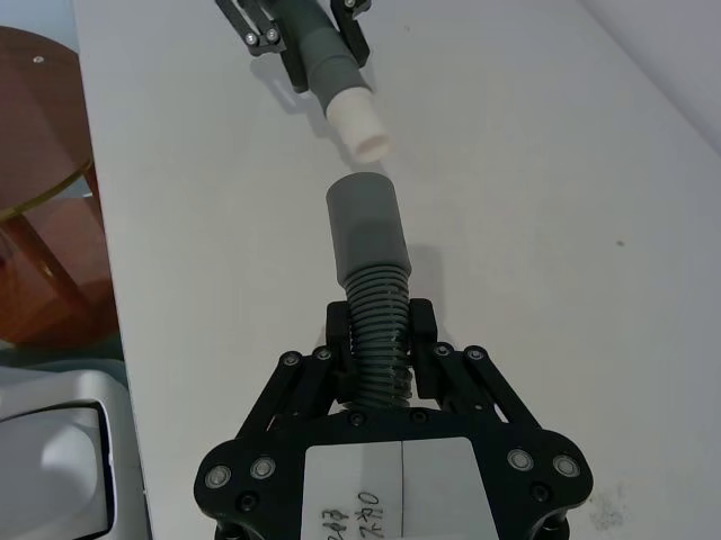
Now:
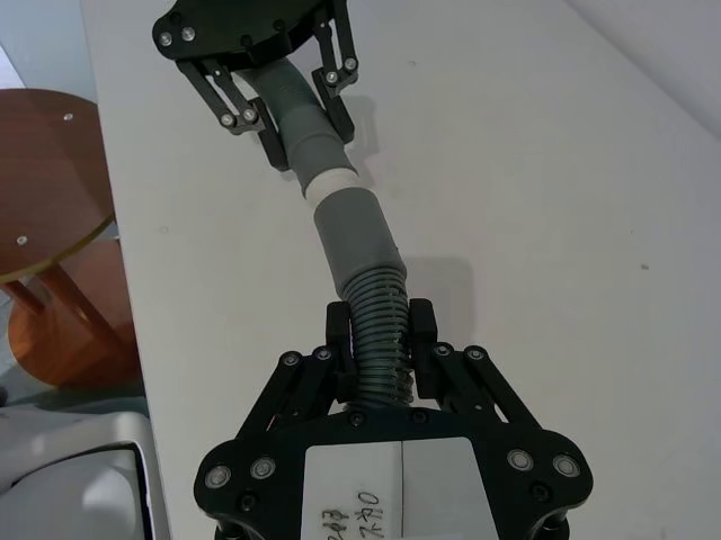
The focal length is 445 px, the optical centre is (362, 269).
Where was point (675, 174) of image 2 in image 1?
[652, 158]
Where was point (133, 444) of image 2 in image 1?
[97, 403]
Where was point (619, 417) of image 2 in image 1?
[583, 380]
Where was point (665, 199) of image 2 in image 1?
[641, 181]
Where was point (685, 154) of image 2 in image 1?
[663, 140]
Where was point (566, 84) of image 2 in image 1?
[556, 63]
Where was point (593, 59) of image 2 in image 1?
[584, 40]
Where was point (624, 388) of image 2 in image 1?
[590, 353]
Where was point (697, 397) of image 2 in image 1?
[655, 365]
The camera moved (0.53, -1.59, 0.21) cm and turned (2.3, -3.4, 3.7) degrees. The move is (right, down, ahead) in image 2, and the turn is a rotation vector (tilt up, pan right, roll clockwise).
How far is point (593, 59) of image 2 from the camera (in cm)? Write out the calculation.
Same point in image 1: (584, 40)
Lens distortion: small
With the camera's turn undone = (584, 40) rotated by (-2.3, 3.4, -3.7) degrees = (598, 41)
Disparity in y = 41 - 59 = -18 px
Pixels from centre = 41 - 269 = -228 px
Depth = (focal length × move down - pixels from centre × move ahead) / disparity = (445 × (-1.59) - (-228) × 0.21) / (-18) = (-707.55 - (-47.88)) / (-18) = -659.67 / (-18) = 36.6 cm
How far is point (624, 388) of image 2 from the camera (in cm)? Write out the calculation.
Same point in image 1: (590, 353)
Lens distortion: small
With the camera's turn undone = (590, 353) rotated by (-2.3, 3.4, -3.7) degrees = (632, 358)
Disparity in y = 358 - 388 = -30 px
Pixels from centre = 358 - 269 = 89 px
Depth = (focal length × move down - pixels from centre × move ahead) / disparity = (445 × (-1.59) - 89 × 0.21) / (-30) = (-707.55 - 18.69) / (-30) = -726.24 / (-30) = 24.2 cm
